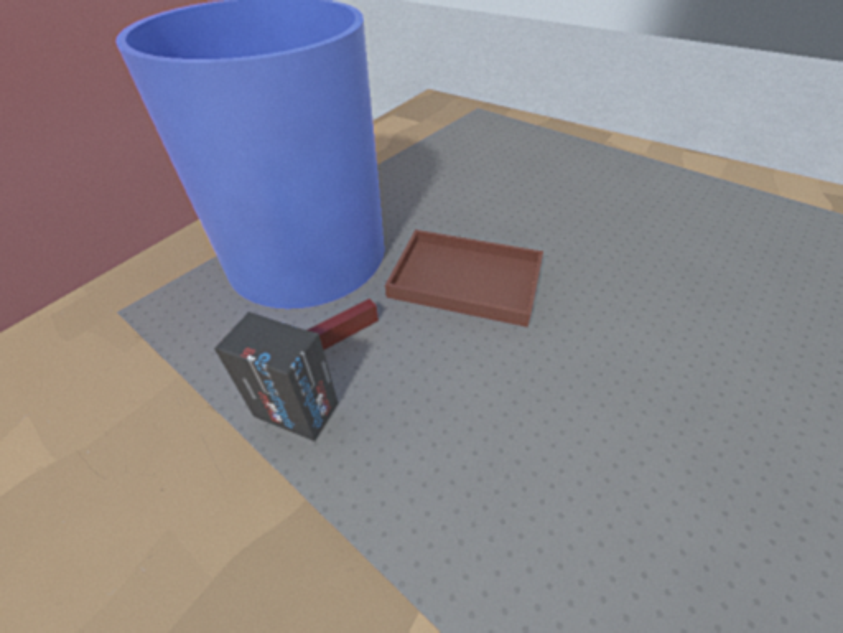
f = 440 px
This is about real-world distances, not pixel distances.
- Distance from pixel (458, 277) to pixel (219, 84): 183 mm
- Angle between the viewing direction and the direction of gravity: 43°
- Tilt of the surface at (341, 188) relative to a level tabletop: 89°
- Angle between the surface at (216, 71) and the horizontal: 89°
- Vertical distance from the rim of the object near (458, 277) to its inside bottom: 9 mm
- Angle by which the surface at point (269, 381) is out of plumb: 0°
